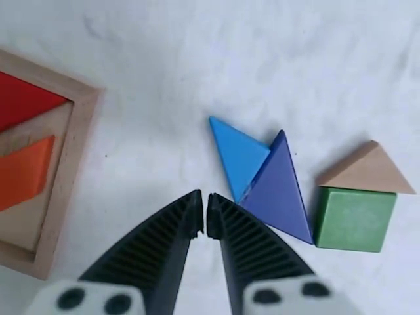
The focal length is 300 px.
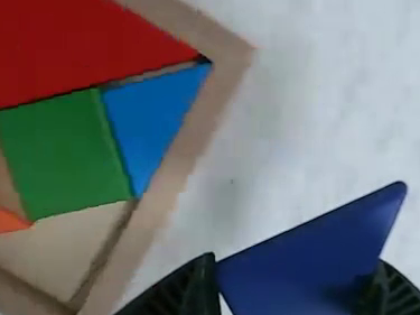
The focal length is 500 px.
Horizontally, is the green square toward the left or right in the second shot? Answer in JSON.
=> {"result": "left"}
